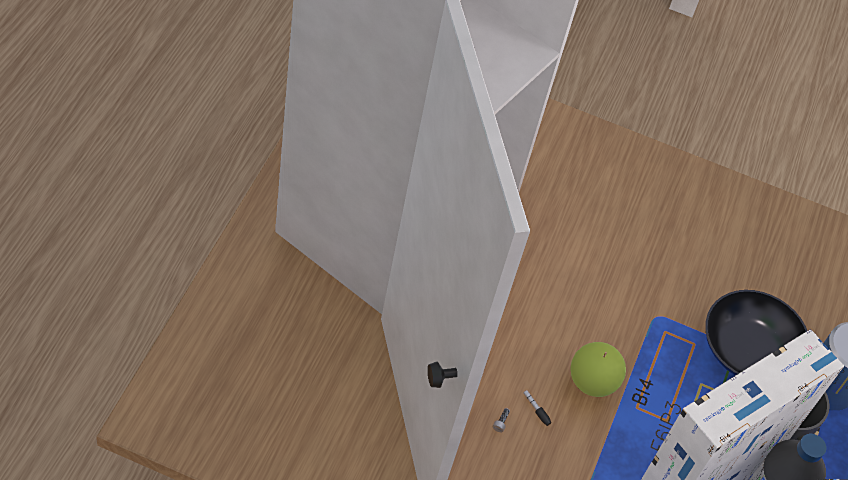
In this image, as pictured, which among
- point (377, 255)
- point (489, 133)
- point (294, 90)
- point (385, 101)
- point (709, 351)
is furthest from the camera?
point (709, 351)

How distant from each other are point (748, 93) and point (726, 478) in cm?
172.3

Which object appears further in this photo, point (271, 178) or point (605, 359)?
point (271, 178)

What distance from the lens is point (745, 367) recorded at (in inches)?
74.06

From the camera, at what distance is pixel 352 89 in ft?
5.201

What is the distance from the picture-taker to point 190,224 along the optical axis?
2.822 meters

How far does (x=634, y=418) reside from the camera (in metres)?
1.820

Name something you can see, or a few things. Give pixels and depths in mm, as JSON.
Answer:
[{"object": "plug", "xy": [538, 409], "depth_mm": 1798}]

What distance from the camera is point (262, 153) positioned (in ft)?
9.664

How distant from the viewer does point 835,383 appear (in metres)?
1.812

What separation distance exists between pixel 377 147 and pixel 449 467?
37.1cm

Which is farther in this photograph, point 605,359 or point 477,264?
point 605,359

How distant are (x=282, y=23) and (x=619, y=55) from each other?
76.4 centimetres

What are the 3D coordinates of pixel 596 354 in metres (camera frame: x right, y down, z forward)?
(0.217, 0.144, 1.793)

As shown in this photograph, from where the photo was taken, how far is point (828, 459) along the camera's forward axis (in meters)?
1.823

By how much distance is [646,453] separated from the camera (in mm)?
1793

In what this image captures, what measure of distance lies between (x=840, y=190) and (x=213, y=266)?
1.707 m

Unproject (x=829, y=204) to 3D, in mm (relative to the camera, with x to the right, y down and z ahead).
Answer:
(873, -76, 3067)
